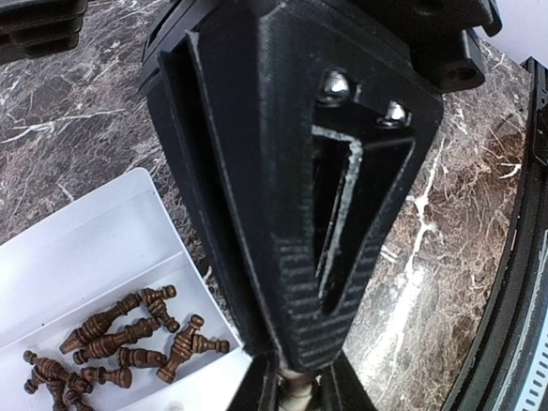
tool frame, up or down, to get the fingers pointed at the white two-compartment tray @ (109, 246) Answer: down
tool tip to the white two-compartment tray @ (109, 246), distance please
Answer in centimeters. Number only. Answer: 22.0
